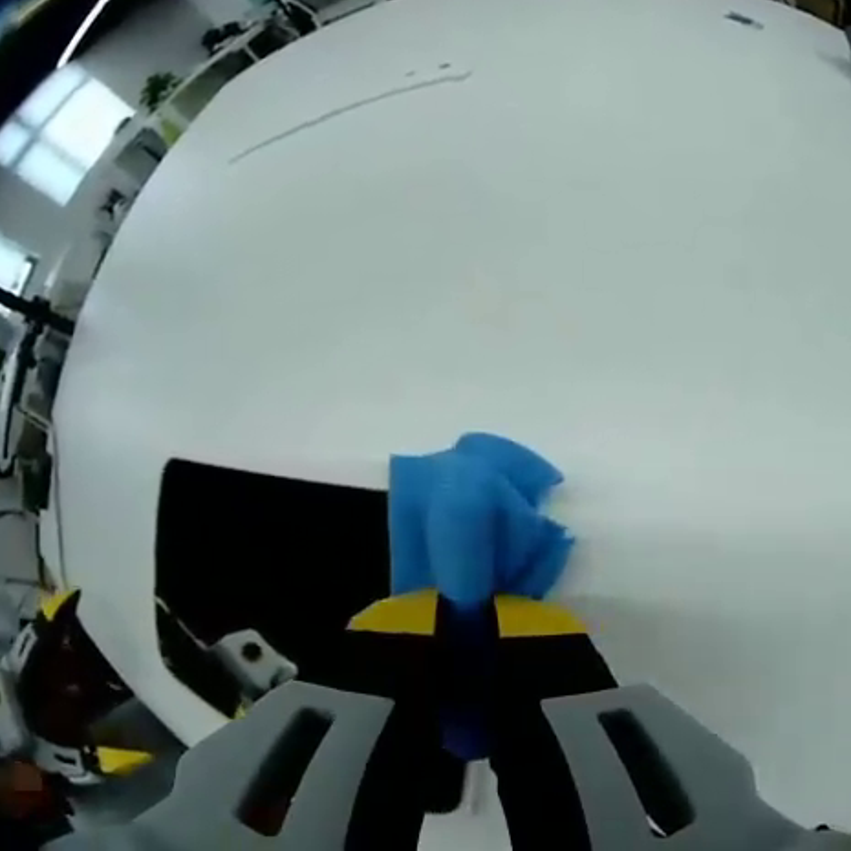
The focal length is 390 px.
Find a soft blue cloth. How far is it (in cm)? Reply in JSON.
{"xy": [471, 535], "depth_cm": 10.2}
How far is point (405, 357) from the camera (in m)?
0.176
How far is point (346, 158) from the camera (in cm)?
24.2
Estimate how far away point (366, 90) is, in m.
0.277
